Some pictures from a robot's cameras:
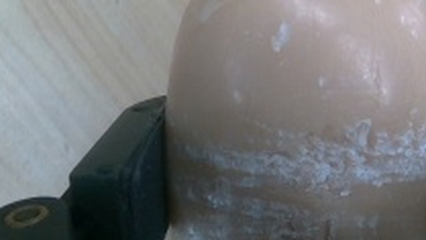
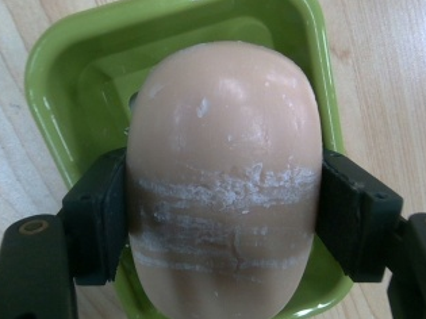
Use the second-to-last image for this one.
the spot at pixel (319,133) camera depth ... 7.1 cm
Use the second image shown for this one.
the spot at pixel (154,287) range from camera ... 8.8 cm
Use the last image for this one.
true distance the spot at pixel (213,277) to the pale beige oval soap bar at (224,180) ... 3.0 cm
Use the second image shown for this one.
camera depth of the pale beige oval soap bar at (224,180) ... 7.3 cm
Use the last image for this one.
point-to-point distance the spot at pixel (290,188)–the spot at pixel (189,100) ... 3.4 cm
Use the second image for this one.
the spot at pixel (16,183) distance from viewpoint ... 12.1 cm
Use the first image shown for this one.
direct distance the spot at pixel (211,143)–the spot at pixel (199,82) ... 1.1 cm
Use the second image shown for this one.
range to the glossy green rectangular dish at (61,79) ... 8.4 cm
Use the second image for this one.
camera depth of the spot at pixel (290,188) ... 7.7 cm
